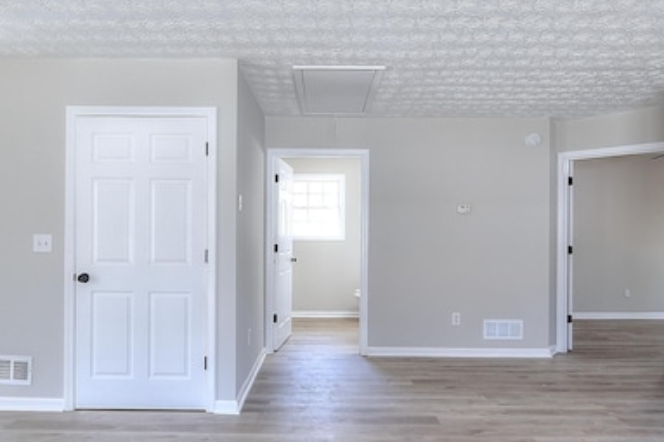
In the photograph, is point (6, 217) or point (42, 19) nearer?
point (42, 19)

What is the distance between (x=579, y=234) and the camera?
25.6ft

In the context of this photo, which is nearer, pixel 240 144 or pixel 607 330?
pixel 240 144

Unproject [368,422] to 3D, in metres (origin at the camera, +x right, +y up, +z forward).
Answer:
(0.23, -1.27, 3.38)

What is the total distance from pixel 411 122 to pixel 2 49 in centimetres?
347

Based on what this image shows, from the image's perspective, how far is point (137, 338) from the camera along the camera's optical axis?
11.6 ft

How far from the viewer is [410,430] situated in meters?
3.22

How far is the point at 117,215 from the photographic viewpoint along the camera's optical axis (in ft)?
11.7

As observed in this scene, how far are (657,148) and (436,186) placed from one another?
2.00 metres

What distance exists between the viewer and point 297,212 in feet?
25.6

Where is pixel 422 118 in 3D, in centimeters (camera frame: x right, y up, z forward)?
(87, 99, 537)

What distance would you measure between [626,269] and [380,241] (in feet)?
14.3

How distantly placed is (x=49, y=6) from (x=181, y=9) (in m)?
0.66

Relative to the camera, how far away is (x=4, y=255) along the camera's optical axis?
11.5ft

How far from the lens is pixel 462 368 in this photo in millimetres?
4805

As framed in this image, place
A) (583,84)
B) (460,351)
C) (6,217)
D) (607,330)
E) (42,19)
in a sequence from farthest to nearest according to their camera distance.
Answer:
(607,330) → (460,351) → (583,84) → (6,217) → (42,19)

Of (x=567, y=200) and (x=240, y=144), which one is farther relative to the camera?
(x=567, y=200)

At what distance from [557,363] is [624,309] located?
3.34 metres

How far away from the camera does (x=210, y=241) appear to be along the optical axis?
3.55 meters

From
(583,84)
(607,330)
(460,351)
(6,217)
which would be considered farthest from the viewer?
(607,330)

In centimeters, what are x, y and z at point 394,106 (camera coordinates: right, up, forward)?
(55, 101, 491)

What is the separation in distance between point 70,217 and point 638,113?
493cm

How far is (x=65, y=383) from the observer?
349cm
